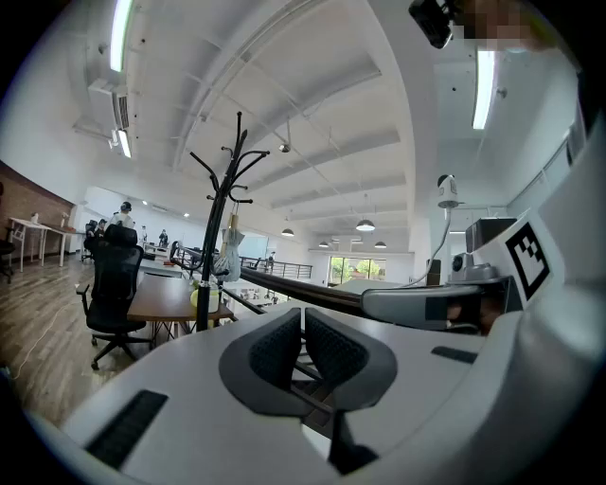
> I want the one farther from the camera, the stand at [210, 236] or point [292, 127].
Point [292, 127].
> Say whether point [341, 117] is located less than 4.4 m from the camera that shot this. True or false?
True.
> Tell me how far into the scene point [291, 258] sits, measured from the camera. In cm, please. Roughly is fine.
526 cm.
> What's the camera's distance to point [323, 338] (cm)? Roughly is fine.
8 cm.
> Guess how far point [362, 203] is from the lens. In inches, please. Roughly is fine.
177 in.
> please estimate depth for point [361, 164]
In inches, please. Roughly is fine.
122 in.
